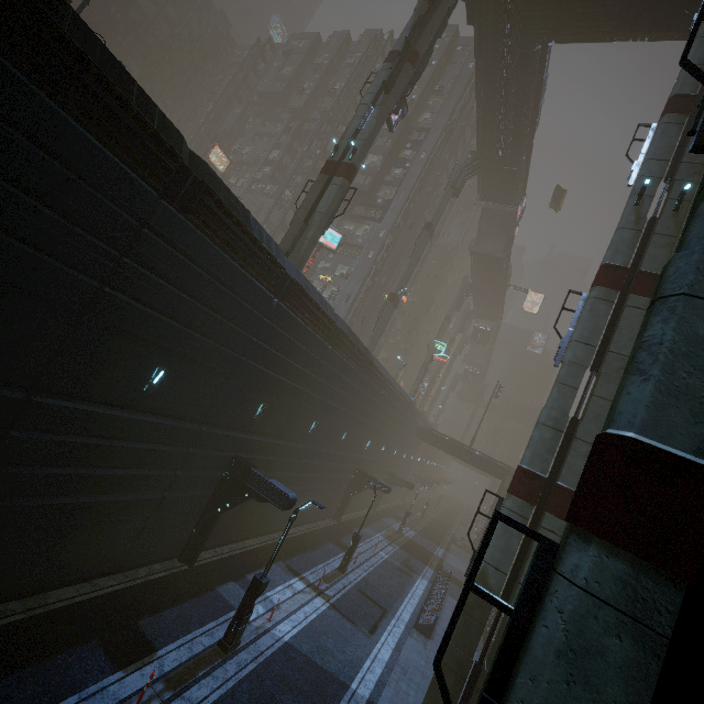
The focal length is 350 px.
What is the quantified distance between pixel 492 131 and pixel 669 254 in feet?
96.9

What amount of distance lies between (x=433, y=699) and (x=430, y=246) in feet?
177

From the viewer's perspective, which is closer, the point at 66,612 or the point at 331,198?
the point at 66,612

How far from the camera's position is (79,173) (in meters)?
7.93

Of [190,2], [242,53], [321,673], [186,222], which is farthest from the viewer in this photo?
[242,53]

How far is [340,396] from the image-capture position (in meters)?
23.8

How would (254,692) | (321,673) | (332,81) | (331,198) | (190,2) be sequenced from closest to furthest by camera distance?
(254,692) < (321,673) < (331,198) < (332,81) < (190,2)

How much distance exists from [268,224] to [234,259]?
3596 centimetres

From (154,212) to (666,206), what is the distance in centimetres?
1904

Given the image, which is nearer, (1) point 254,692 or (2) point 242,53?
(1) point 254,692

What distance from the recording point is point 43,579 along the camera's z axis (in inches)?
425

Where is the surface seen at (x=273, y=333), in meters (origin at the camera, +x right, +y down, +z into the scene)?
(-3.47, -0.80, 15.52)

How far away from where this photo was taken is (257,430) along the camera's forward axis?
17.5 m

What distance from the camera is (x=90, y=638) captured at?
10.1 metres

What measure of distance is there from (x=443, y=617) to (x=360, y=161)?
29.6 metres

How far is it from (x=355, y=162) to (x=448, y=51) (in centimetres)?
4218

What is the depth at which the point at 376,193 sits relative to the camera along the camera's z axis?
45.0m

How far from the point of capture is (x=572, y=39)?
26375 mm

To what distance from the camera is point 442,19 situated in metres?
23.6

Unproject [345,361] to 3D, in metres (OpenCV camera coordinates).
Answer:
(-0.39, 0.60, 22.58)

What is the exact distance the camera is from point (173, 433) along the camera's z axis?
12.8 metres

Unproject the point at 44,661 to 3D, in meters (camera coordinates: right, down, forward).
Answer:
(-7.85, 7.90, 8.98)

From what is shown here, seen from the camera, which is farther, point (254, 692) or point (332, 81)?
point (332, 81)
